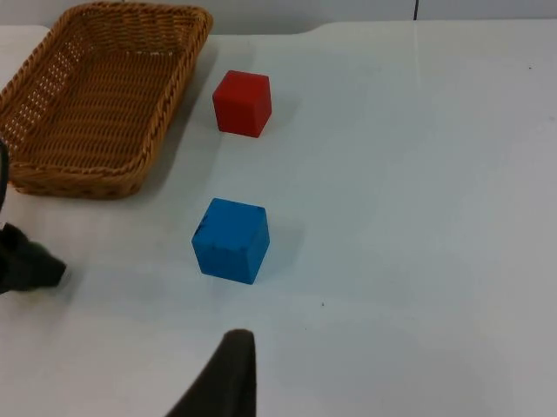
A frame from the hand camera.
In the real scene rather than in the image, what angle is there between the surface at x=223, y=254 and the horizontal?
about 90 deg
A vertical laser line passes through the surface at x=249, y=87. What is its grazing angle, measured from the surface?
about 89 deg
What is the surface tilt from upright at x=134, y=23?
about 7 deg
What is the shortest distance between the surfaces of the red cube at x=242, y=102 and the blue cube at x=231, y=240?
about 0.14 m
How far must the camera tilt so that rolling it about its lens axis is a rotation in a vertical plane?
about 48 deg
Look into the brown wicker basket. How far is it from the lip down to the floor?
about 0.05 m
